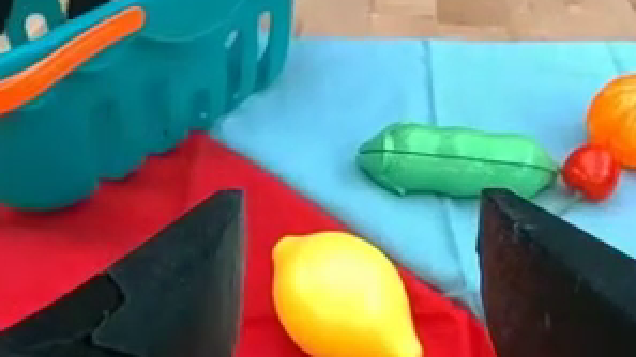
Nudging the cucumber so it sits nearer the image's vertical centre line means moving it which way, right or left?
left
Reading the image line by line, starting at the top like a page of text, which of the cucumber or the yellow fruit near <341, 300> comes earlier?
the cucumber
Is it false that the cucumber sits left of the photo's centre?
yes
